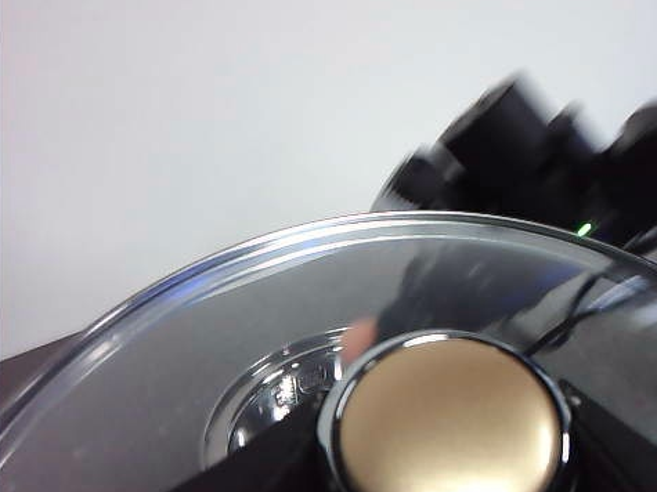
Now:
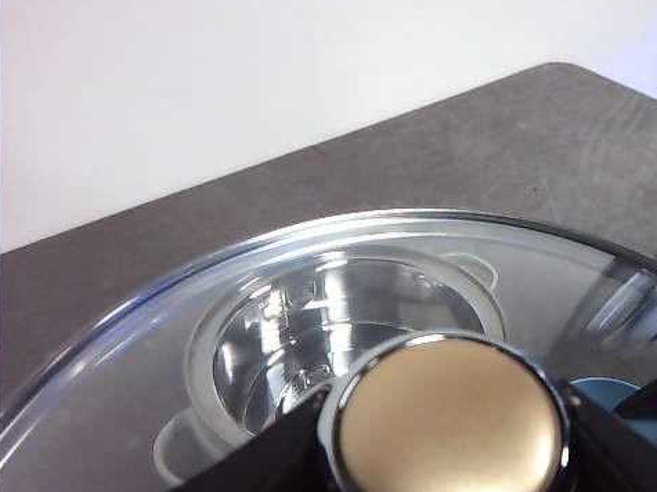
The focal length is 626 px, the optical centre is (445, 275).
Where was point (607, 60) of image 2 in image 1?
hidden
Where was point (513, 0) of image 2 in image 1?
hidden
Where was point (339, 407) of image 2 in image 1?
moved
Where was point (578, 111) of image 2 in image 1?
hidden
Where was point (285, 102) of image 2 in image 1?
[299, 202]
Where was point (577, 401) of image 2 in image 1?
on the gripper
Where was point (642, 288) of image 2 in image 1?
moved
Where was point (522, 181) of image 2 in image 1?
hidden
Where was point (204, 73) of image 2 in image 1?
[225, 178]
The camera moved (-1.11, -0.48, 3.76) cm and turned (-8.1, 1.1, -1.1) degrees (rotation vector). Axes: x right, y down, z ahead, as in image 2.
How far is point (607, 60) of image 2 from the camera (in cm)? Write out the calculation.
Same point in image 1: hidden, so can't triangulate
Estimated depth ≈ 136.0 cm
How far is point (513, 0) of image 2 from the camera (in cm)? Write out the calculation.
Same point in image 1: hidden, so can't triangulate
Estimated depth ≈ 108.0 cm
